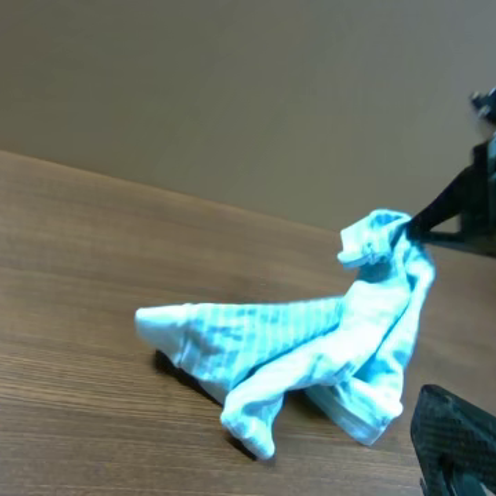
Query: Right or left: which way to slide the gripper toward the garment seen at [327, 346]?
Result: right
Query: How much approach distance remains between the fingertips and the garment seen at [327, 346]?
Result: ~0.188 m
